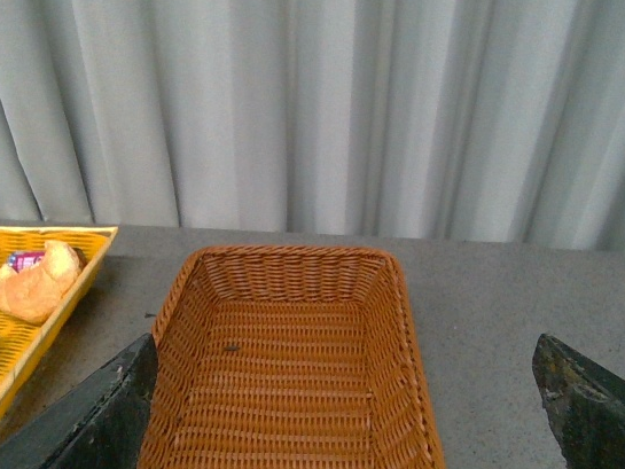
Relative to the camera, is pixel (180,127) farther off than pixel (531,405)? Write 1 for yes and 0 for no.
1

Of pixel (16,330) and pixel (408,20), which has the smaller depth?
Pixel (16,330)

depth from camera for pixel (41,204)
70.6 centimeters

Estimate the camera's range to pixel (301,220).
73.2 centimeters

